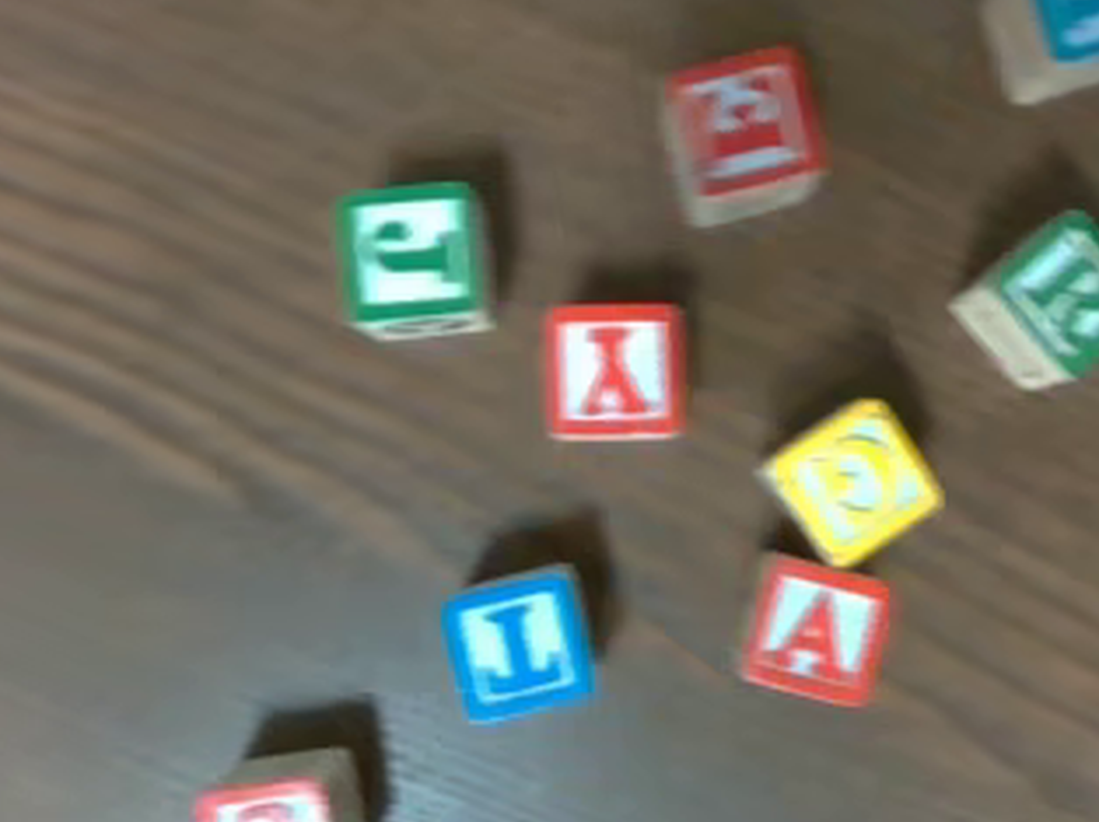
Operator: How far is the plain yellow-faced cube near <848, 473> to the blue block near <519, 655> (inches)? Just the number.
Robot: 3.4
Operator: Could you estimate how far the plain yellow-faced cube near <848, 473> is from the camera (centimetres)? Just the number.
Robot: 26.6
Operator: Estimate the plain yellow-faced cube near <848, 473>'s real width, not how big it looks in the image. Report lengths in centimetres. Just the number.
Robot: 3.2
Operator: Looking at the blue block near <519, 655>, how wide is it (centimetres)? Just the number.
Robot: 3.2
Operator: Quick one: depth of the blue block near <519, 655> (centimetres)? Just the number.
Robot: 26.5
